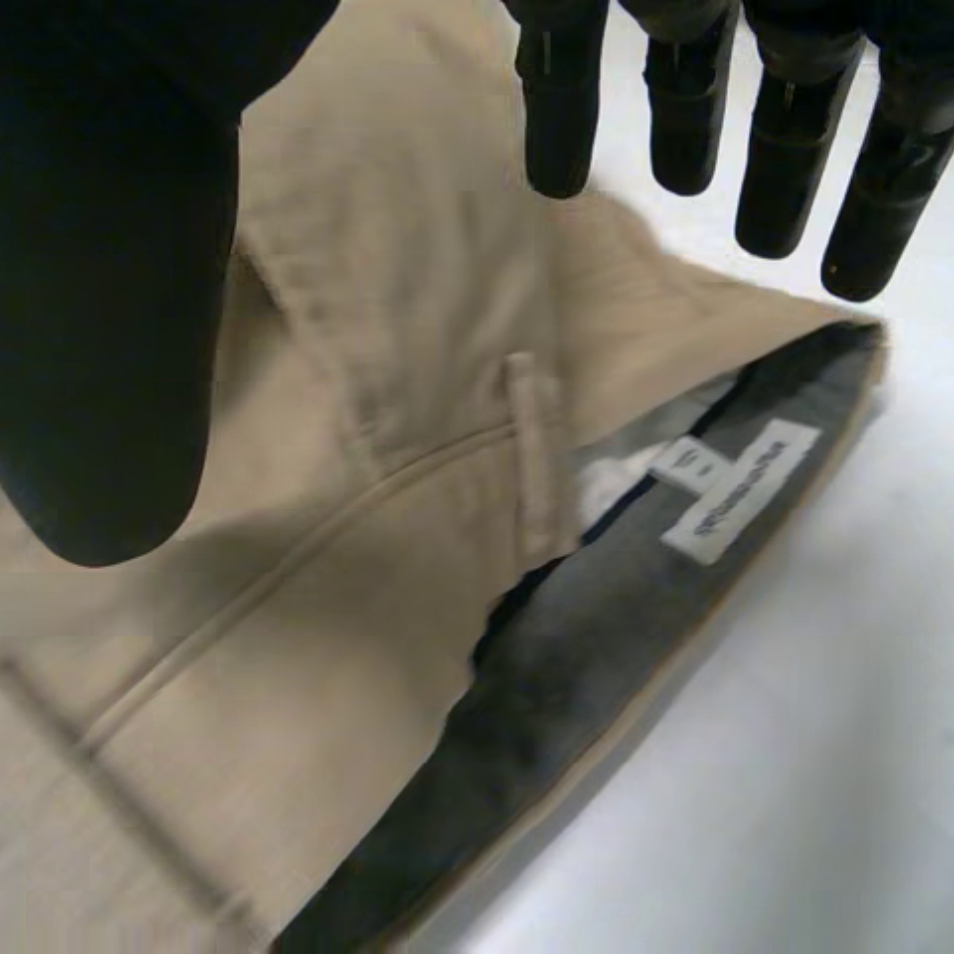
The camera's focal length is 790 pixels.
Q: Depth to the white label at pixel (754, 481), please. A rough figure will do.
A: Maybe 243 mm.
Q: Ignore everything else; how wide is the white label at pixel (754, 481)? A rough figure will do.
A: Approximately 16 mm.
